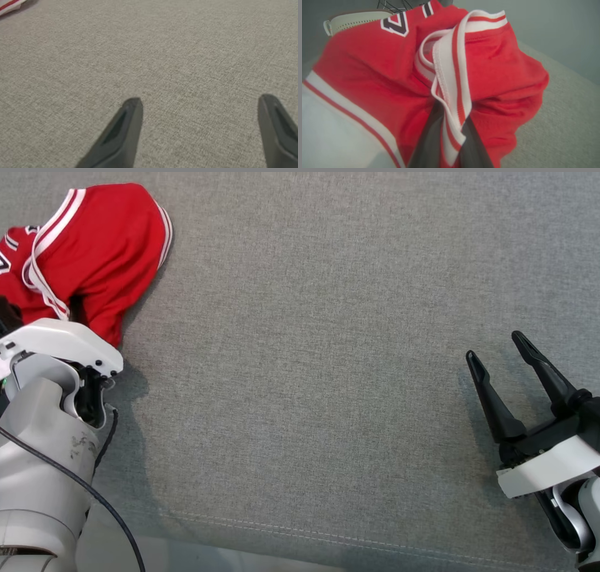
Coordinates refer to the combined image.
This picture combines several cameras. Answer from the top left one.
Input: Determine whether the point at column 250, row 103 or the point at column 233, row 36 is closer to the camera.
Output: The point at column 250, row 103
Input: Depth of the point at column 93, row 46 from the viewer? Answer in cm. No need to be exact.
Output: 26 cm
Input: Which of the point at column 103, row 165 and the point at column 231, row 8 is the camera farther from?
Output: The point at column 231, row 8
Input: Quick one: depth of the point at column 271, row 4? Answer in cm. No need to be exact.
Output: 28 cm
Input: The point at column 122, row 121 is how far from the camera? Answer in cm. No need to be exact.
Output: 10 cm
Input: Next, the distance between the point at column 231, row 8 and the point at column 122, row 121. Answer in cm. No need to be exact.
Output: 22 cm
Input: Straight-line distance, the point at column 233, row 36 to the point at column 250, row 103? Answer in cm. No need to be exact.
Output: 8 cm
